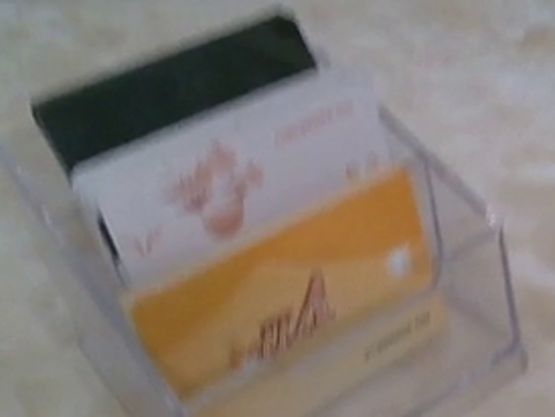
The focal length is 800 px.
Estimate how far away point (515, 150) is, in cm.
32.5
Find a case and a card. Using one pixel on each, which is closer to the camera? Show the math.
Case: at (474, 355), depth ≈ 25.0 cm
Card: at (183, 195), depth ≈ 20.7 cm
Depths: 20.7 < 25.0
Closer to the camera: card
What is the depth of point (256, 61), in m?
0.24
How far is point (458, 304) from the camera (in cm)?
26.6
